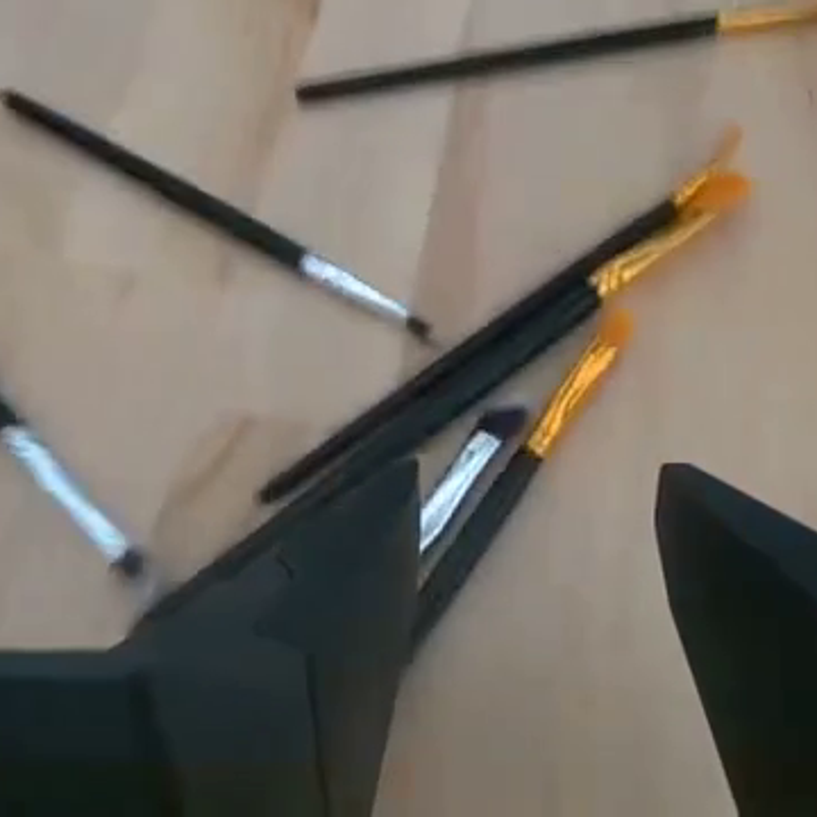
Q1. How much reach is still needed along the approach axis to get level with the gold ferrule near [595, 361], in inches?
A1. Around 2.9 in to go.

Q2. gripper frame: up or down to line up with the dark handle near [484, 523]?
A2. The gripper should go down.

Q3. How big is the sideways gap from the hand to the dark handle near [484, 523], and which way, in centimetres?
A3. Just about 1.0 cm left.

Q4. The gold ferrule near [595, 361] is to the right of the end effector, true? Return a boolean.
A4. True

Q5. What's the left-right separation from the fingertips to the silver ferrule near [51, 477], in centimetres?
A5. Just about 10.6 cm left.

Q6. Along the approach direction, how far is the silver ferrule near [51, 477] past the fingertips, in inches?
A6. That'd be 2.0 in.

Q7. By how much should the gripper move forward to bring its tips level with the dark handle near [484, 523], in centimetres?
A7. Around 4.7 cm to go.

